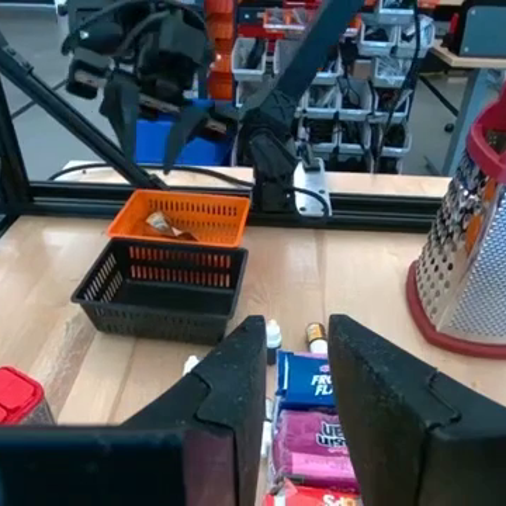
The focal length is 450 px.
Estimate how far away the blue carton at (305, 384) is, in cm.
26.8
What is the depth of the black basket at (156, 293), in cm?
47.9
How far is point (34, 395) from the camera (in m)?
0.307
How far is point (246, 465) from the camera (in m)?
0.067
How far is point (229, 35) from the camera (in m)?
2.642
